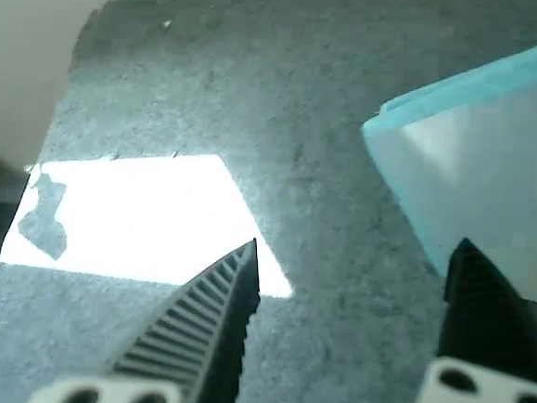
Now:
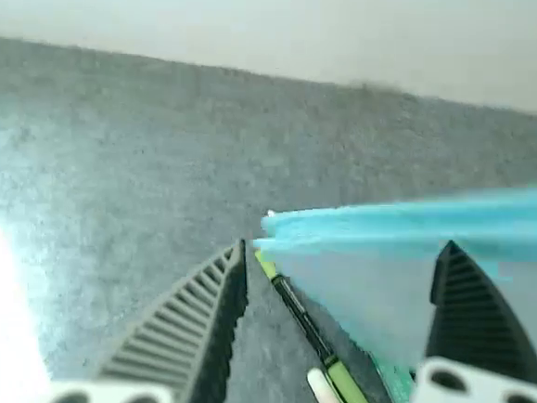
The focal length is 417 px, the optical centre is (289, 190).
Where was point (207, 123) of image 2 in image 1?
[362, 21]
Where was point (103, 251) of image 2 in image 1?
[295, 157]
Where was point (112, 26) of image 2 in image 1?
out of view
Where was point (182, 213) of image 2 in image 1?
[355, 112]
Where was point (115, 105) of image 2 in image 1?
[275, 28]
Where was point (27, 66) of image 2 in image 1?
[197, 15]
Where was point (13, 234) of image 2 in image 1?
[224, 156]
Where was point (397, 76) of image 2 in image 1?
out of view
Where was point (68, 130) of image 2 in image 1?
[243, 61]
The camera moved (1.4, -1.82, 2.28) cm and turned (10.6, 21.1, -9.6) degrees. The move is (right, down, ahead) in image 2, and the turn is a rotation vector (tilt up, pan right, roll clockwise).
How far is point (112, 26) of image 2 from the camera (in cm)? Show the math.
In image 1: out of view, so can't triangulate
Estimated depth ≈ 43.8 cm
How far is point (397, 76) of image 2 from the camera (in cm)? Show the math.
In image 1: out of view, so can't triangulate
Estimated depth ≈ 45.4 cm
